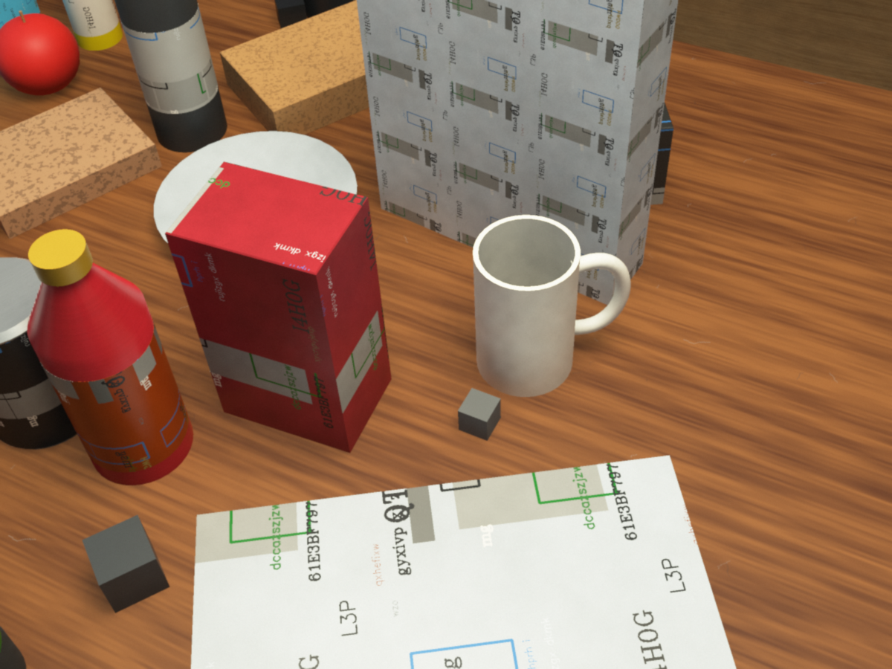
Prompt: How far apart, point to point, are the bottle at column 106, row 363 and the block at column 125, row 563, in mm? Tell me briefly.
Response: They're about 114 millimeters apart.

Prompt: Is the bottle at column 106, row 363 at less than 900 millimeters from the camera?
Response: yes

Prompt: How much distance separates the camera from the spot at pixel column 106, row 425, in mm? Tell me briefly.
Response: About 631 millimeters.

Prompt: I'd like the distance from the camera to the block at column 125, row 563. In mm, please. Tell me briefly.
Response: It's 605 millimeters away.

Prompt: Say how far the box at column 302, row 72 is from the spot at pixel column 106, row 425. In mm, please. Tell me briefly.
Response: Straight line: 394 millimeters.

